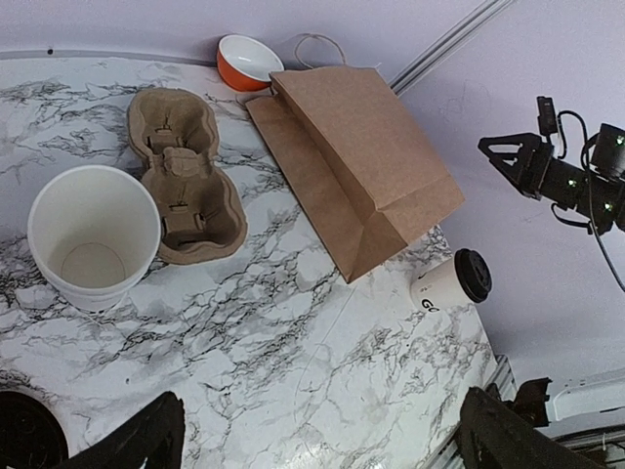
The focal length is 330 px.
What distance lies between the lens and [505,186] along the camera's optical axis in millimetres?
645

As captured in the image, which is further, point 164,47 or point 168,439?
point 164,47

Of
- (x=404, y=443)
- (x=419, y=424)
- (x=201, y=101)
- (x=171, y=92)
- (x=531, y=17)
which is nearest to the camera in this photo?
(x=171, y=92)

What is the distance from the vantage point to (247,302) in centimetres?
35.6

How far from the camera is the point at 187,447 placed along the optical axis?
24.9 cm

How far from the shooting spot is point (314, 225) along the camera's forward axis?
459 mm

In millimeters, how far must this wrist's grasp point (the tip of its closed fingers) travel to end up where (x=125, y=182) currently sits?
194

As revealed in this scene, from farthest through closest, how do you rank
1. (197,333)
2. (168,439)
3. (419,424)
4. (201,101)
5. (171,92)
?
(419,424) > (201,101) > (171,92) > (197,333) > (168,439)

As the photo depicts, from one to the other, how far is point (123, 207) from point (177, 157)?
0.343 ft

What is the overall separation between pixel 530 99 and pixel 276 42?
1.763ft

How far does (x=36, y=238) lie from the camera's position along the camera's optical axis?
0.147 metres

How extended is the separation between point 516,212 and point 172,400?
0.736 meters

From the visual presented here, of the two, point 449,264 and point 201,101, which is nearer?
point 201,101

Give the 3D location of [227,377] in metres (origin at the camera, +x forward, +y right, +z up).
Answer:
(0.304, -0.092, -0.137)

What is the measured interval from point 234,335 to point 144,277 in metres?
0.112

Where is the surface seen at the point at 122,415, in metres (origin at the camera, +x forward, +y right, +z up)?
(0.227, -0.172, -0.153)

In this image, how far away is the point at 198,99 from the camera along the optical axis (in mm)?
359

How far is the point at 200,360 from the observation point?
296mm

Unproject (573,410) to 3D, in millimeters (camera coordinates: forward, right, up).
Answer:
(369, 407, -271)

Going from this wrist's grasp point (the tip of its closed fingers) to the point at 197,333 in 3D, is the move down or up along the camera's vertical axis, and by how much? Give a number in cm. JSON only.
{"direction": "down", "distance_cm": 3.9}

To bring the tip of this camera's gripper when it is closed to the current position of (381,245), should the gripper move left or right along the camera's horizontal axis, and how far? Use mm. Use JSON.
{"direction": "right", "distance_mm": 77}

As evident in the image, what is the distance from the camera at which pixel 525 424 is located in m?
0.065

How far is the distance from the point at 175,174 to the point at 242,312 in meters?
0.161

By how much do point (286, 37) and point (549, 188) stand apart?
1.630 ft

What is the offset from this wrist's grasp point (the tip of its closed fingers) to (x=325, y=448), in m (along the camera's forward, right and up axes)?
(0.235, 0.007, -0.185)

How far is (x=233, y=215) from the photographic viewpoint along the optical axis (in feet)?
1.080
